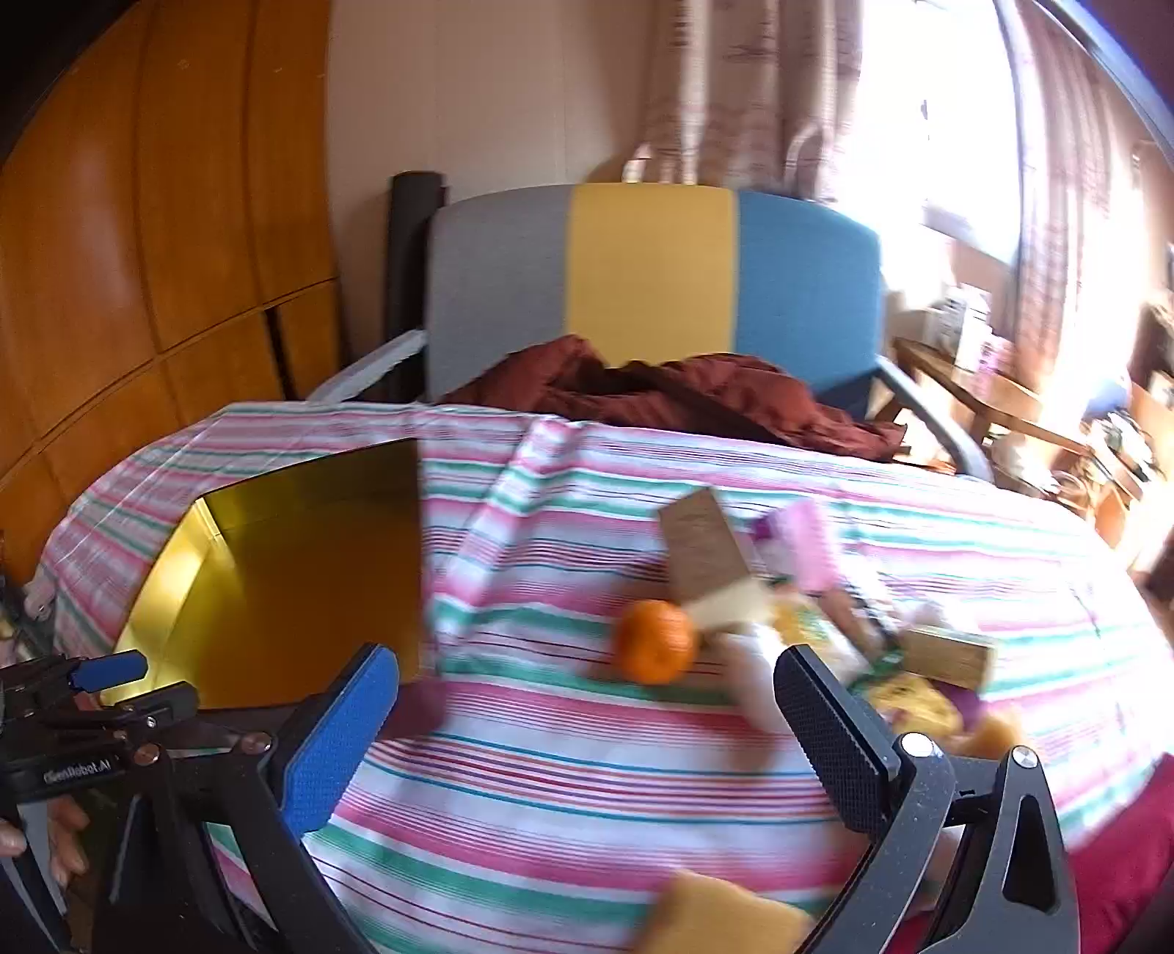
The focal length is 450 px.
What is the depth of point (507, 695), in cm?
25.0
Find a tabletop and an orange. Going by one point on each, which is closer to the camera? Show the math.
Tabletop: at (558, 800), depth ≈ 19.8 cm
Orange: at (654, 639), depth ≈ 24.0 cm
Depths: 19.8 < 24.0
Closer: tabletop
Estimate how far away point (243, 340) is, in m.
0.913
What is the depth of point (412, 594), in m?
0.315
